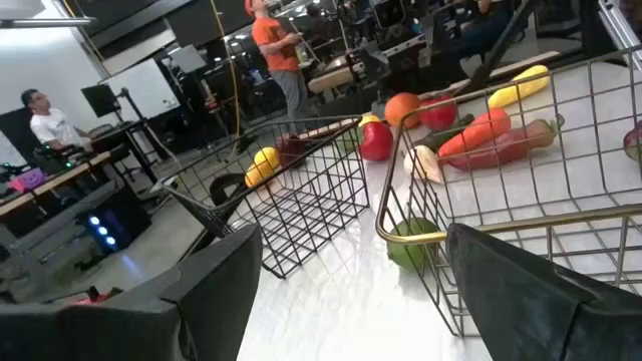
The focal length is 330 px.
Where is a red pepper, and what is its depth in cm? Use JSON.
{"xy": [505, 150], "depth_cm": 40.6}
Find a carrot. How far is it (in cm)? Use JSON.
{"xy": [475, 133], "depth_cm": 47.4}
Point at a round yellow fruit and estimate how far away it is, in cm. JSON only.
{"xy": [266, 155], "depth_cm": 73.3}
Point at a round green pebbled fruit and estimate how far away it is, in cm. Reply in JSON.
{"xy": [417, 226], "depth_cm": 30.2}
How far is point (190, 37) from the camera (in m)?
4.38
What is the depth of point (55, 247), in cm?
295.4
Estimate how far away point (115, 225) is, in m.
3.16
